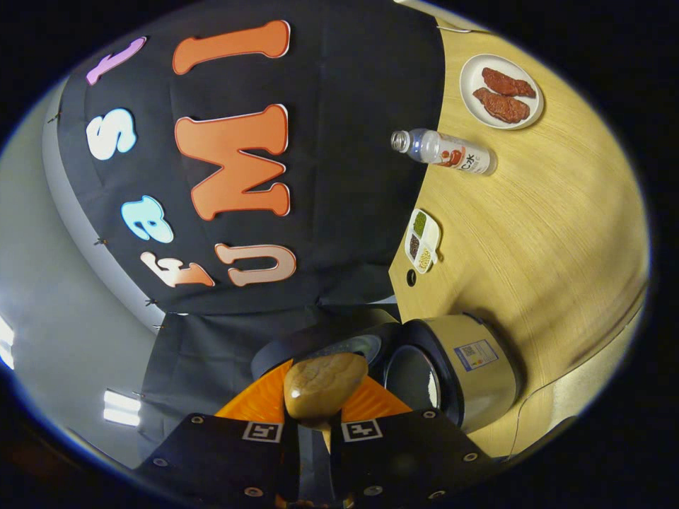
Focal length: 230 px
The depth at the open rice cooker at column 455, row 367 is 8.5 inches.
The depth at the surface at column 256, row 345 is 37.9 inches.
The depth at the surface at column 164, row 273 is 31.7 inches.
The depth at the surface at column 147, row 165 is 17.1 inches.
